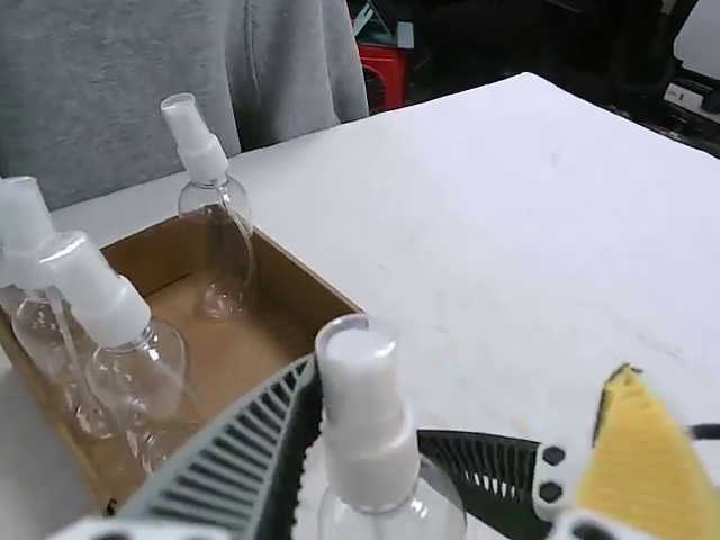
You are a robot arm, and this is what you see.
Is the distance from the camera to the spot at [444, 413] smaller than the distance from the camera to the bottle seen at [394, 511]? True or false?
False
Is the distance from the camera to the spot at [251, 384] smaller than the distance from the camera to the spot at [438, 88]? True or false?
True
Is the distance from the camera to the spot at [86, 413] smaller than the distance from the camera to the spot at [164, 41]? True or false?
True
